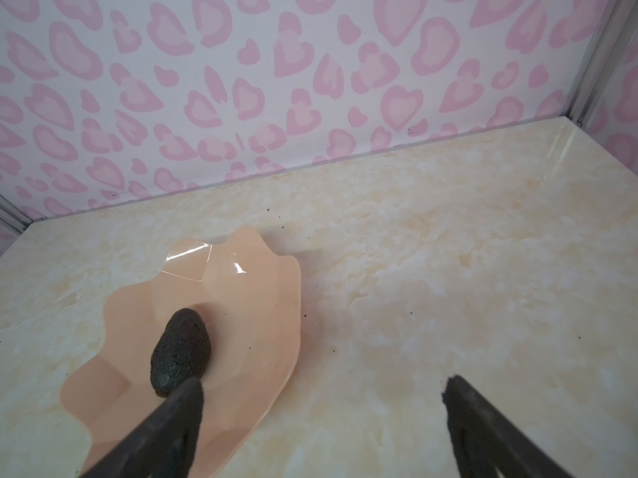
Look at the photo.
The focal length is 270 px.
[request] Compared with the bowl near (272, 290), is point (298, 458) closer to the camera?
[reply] Yes.
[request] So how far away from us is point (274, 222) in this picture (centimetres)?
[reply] 44.0 cm.
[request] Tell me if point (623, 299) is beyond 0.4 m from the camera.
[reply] No.
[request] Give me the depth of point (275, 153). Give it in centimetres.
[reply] 54.0 cm.
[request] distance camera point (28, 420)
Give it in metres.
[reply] 0.322 m.
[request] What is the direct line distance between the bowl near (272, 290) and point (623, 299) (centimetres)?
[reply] 36.0 cm.
